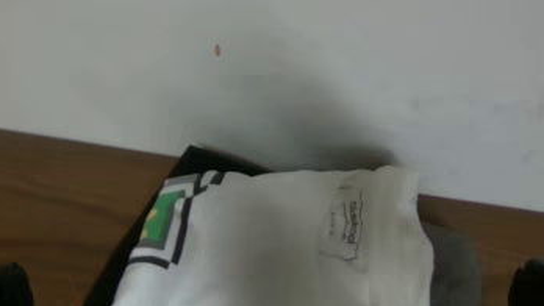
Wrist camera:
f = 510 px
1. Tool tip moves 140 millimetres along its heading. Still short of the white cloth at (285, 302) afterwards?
Yes.
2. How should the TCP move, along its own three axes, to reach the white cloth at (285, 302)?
8 millimetres to the right, 200 millimetres down and 181 millimetres forward.
